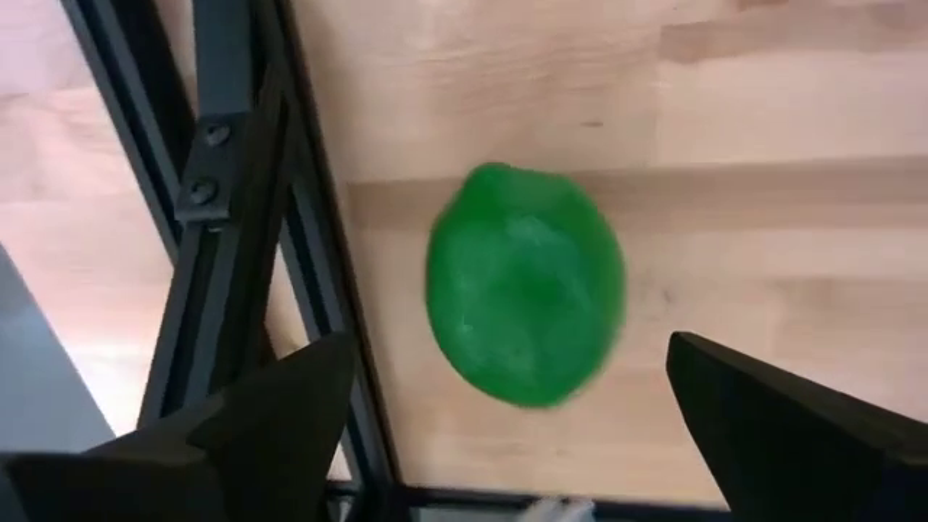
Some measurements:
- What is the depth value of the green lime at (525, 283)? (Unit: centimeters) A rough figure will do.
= 14
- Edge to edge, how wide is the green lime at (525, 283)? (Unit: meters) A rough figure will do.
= 0.06
